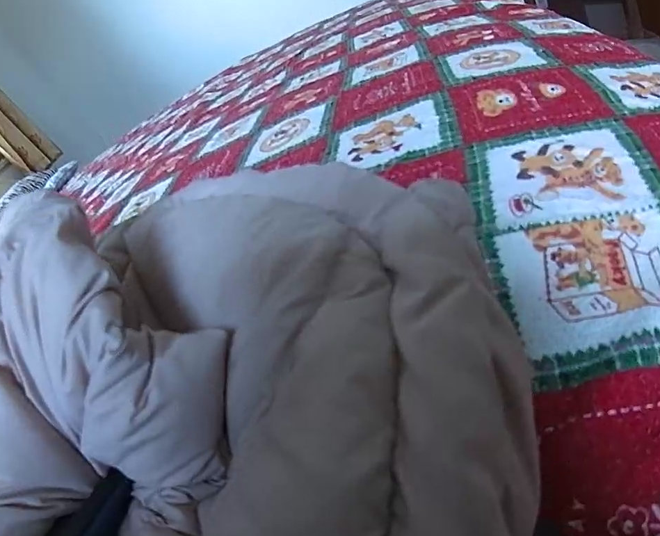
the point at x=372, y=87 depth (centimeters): 35.5
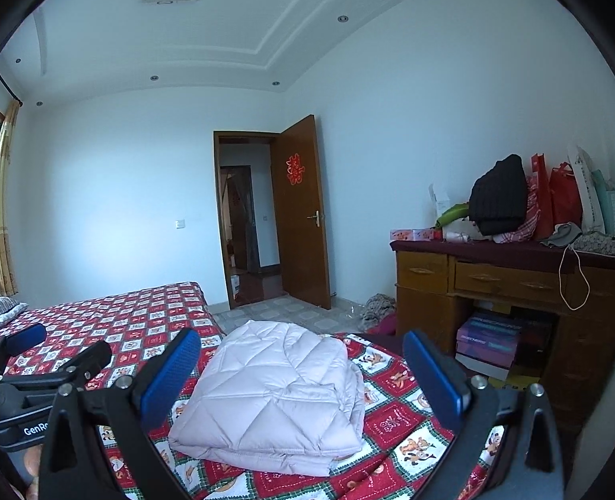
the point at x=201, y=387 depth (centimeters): 31.2
